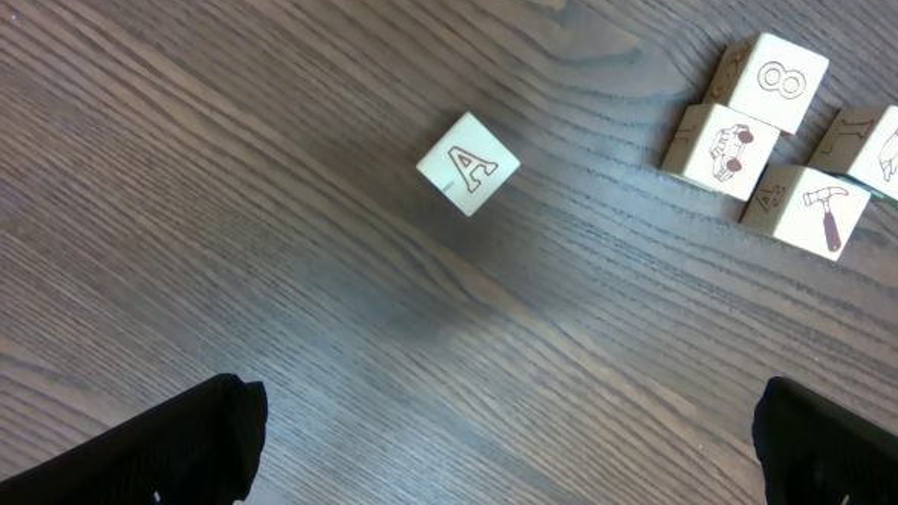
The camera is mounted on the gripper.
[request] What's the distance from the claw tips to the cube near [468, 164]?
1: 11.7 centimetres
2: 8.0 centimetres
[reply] 1: 11.7 centimetres
